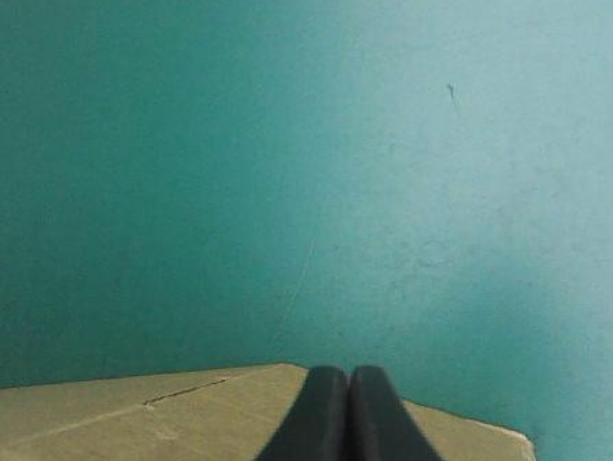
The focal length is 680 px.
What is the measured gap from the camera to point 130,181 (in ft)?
1.05

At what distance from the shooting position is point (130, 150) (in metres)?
0.32

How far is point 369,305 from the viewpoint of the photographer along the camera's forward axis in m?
0.29

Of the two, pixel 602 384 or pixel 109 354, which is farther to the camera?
pixel 109 354

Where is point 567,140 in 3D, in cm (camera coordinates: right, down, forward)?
(10.4, -3.6, 26.7)

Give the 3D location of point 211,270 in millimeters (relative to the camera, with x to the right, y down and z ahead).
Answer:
(-43, 18, 308)

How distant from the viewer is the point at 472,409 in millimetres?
272

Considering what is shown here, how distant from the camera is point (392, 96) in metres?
0.29

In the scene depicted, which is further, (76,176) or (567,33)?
(76,176)

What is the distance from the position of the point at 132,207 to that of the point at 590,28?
0.21m

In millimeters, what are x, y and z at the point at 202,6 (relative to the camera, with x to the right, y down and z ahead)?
(-48, -103, 317)

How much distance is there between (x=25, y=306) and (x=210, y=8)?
6.53 inches

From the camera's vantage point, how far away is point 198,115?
1.030ft

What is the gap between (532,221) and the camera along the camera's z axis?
26.9cm

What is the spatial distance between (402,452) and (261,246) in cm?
21.7

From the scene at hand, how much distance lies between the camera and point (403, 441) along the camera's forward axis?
0.09 meters

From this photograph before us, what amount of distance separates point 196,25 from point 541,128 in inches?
6.35

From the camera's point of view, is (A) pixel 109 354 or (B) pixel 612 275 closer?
(B) pixel 612 275

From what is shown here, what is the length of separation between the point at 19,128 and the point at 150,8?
87 millimetres

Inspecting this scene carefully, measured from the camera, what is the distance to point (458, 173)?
0.28m

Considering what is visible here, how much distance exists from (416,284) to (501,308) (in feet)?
0.12
